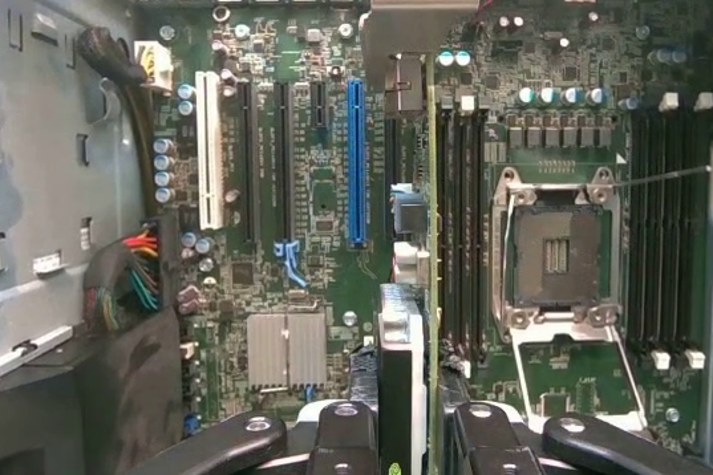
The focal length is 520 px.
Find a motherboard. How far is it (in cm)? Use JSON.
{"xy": [287, 174], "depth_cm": 29.8}
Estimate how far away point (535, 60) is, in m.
0.299
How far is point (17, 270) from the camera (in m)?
0.192
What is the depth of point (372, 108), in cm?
29.6
